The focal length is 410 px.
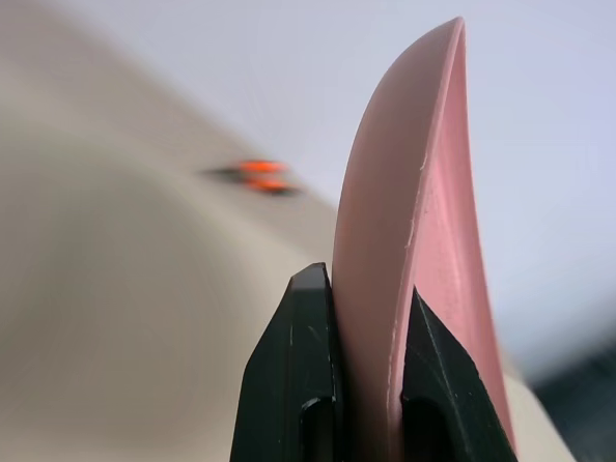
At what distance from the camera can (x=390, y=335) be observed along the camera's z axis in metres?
0.060

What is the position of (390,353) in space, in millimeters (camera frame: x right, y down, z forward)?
(12, 18, 60)

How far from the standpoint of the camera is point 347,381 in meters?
0.065

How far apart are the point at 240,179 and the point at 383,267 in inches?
16.82

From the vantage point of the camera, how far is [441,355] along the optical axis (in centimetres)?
6.2

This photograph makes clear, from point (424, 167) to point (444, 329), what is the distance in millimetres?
26

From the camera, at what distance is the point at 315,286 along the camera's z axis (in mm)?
78

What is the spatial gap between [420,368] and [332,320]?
1.7 cm

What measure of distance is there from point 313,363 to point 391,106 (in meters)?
0.048

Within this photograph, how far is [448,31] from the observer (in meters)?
0.084

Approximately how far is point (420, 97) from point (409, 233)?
0.088 ft

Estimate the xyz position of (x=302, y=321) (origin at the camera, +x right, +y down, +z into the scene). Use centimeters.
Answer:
(-0.1, 1.5, 6.8)

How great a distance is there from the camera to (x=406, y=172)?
65 mm

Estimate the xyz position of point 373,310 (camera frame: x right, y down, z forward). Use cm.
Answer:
(1.0, 1.2, 6.2)

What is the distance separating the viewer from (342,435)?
0.062 meters

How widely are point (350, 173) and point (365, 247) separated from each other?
0.020 metres

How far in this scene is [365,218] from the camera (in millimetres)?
68

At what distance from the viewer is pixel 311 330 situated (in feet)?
0.216
